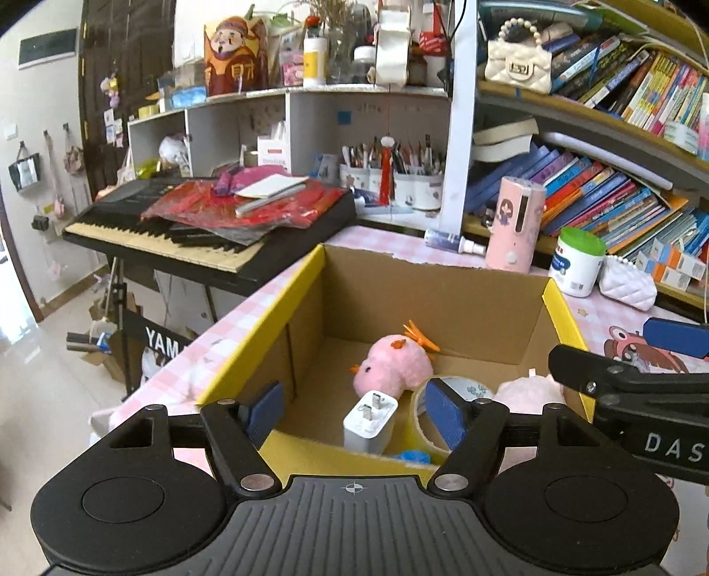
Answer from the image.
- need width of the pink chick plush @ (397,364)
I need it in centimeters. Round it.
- 5 centimeters.
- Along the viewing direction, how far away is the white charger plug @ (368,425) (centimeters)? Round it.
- 23 centimeters.
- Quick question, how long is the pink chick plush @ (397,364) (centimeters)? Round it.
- 7 centimeters.
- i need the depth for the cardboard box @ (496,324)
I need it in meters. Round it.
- 0.32 meters.
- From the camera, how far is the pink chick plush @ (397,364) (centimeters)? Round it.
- 29 centimeters.
